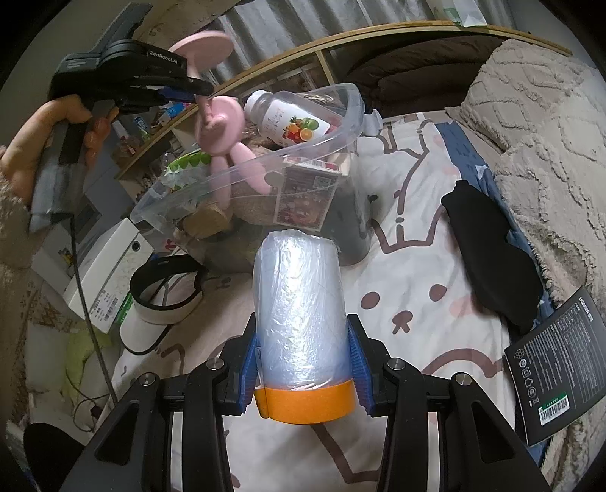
Give me the width of the roll, please.
3.9 cm
Pick the nearer of the roll and the cartoon-print bedsheet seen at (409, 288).
the roll
Checking: how far is the cartoon-print bedsheet from the black pouch seen at (489, 252)?
11.0 cm
Can you tell how far the black pouch is from the camera?
20.8 cm
